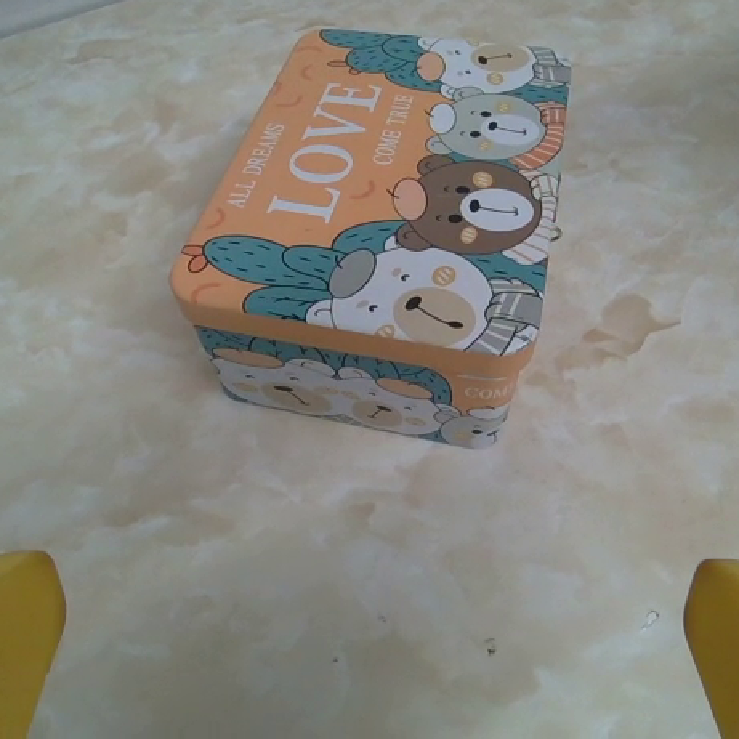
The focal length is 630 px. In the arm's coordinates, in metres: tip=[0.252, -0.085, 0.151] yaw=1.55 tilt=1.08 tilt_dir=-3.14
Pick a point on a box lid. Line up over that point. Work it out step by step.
Box lid: at (380, 217)
Spot straight below the gripper: (387, 709)
Gap right in the picture ≈ 0.000 m
Gap up in the picture ≈ 0.152 m
Picture right, in the arm's axes = (cos(yaw), sin(yaw)) = (cos(1.55), sin(1.55)) = (0.021, 1.000)
Picture up, in the arm's axes = (-sin(yaw), cos(yaw)) = (-1.000, 0.021)
Move = gap right · picture right + gap up · picture up = 0.000 · (0.021, 1.000) + 0.152 · (-1.000, 0.021) = (-0.152, 0.003) m
New position = tip + move = (0.252, -0.085) + (-0.152, 0.003) = (0.100, -0.082) m
Length of the move = √((-0.152)² + 0.003²) = 0.152 m
Lined up to begin with (within 0.02 m)? 0.152 ≥ 0.02, so no
